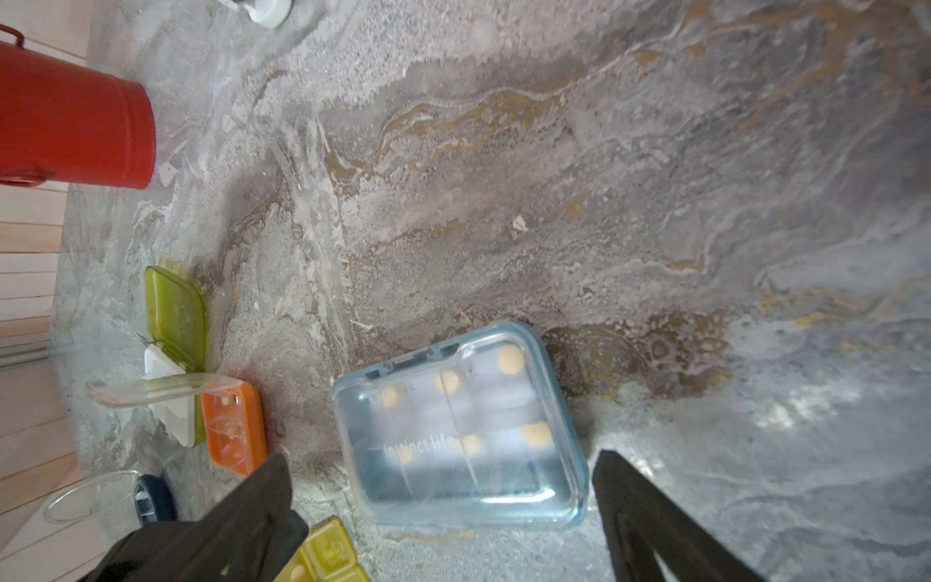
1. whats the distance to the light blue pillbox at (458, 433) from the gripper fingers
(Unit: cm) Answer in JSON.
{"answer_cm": 5.3}
